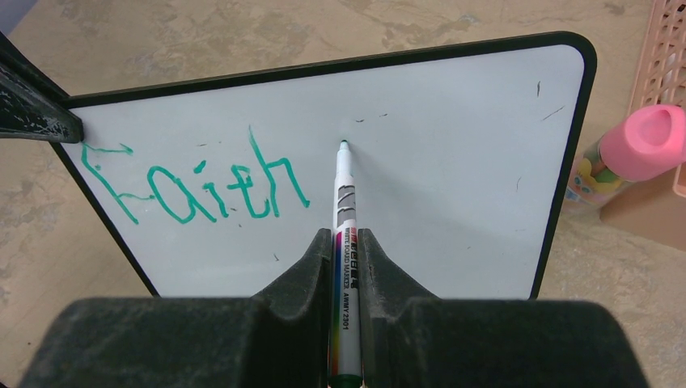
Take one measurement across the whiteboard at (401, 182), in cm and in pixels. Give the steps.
Physical size ≈ 29.3 cm
Edges: (104, 220), (569, 161)
Apparent size = √((569 − 104)² + (220 − 161)²) = 469 px
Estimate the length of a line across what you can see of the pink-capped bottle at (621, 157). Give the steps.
Physical size ≈ 3.8 cm
Edges: (608, 132), (634, 182)
Apparent size = √((634 − 608)² + (182 − 132)²) = 56 px
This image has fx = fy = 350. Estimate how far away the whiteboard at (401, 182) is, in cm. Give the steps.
Distance from the camera = focal length × physical size / apparent size = 350 × 29.3 / 469 = 21.9 cm
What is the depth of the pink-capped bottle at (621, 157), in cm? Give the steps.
Distance from the camera = focal length × physical size / apparent size = 350 × 3.8 / 56 = 23.8 cm
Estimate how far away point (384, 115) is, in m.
0.186
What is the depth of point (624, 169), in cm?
23.3
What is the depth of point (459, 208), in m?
0.221
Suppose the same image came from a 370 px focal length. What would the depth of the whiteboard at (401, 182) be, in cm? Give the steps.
Distance from the camera = focal length × physical size / apparent size = 370 × 29.3 / 469 = 23.1 cm
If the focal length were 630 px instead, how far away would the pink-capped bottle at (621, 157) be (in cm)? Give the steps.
Distance from the camera = focal length × physical size / apparent size = 630 × 3.8 / 56 = 42.8 cm
